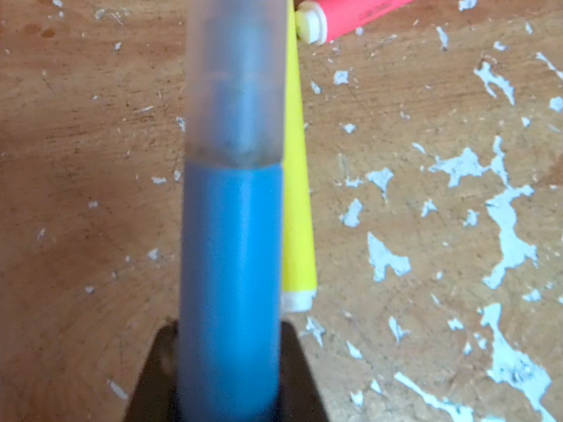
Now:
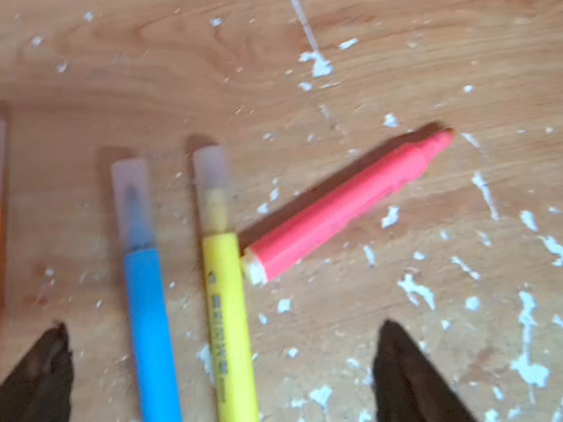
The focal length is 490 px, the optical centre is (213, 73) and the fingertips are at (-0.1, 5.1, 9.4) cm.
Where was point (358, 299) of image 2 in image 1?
[427, 82]
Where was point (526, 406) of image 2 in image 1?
out of view
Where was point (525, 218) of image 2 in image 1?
out of view
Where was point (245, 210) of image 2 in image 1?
out of view
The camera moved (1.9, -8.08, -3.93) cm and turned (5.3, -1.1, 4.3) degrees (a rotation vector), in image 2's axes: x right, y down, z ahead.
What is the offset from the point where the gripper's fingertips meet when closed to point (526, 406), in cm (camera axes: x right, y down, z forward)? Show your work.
Match in image 1: out of view, so can't triangulate
Depth ≈ 21.4 cm
Right of the camera ≈ 13.7 cm
Down from the camera ≈ 13.7 cm
From the fingertips = (right, down, depth) − fingertips = (13.7, 13.7, 21.4) − (-0.1, 5.1, 9.4) = (13.8, 8.6, 12.0) cm
Between the fingers? no
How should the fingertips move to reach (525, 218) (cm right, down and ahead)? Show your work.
Match in image 1: out of view, so can't triangulate
Depth ≈ 24.3 cm
Right of the camera ≈ 15.5 cm
Down from the camera ≈ 6.8 cm
From the fingertips = (right, down, depth) − fingertips = (15.5, 6.8, 24.3) − (-0.1, 5.1, 9.4) = (15.6, 1.7, 14.9) cm
Between the fingers? no
